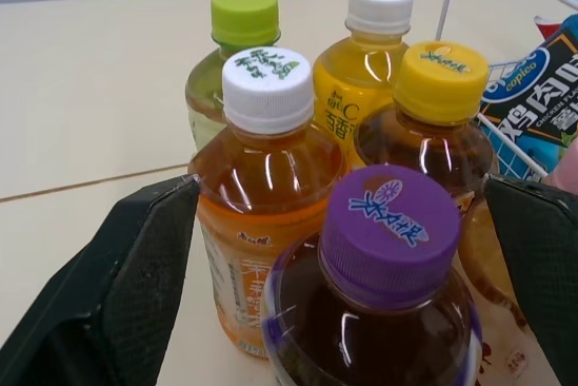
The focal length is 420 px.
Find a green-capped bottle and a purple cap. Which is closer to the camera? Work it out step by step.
Green-capped bottle: at (244, 11), depth: about 18.3 cm
Purple cap: at (389, 239), depth: about 8.2 cm
Depths: 8.2 < 18.3
Closer: purple cap
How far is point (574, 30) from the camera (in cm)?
27.3
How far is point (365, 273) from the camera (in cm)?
8.3
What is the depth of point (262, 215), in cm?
13.9
